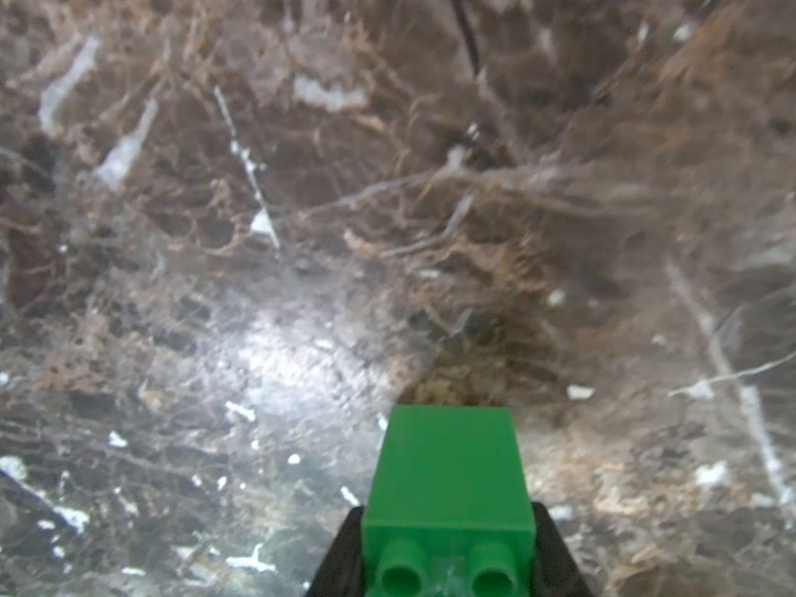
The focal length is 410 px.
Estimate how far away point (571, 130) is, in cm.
9.1
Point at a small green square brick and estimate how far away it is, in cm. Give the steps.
Location: (447, 516)
Edges: (362, 534), (534, 534)
Size in the image = 534 - 362 = 172 px
Physical size ~ 3.2 cm
Depth = focal length * physical size / size in the image = 410 * 3.2 / 172 = 7.6 cm
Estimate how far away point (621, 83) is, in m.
0.088
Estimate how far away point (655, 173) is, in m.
0.093
